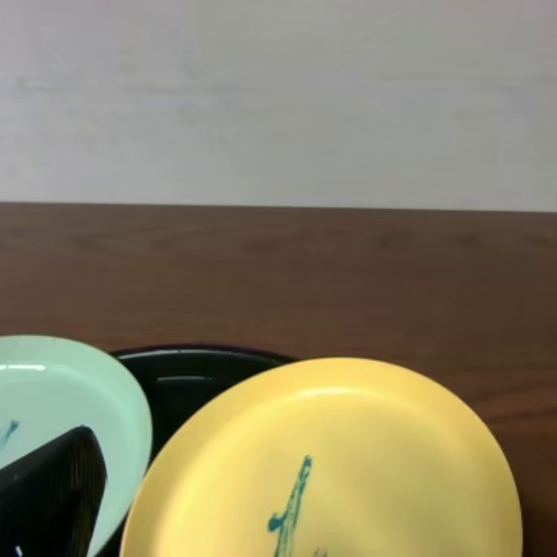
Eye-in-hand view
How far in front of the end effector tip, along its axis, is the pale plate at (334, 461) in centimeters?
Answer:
13.1
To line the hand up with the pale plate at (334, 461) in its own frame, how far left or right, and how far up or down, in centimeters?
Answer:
left 0.1 / down 13.0
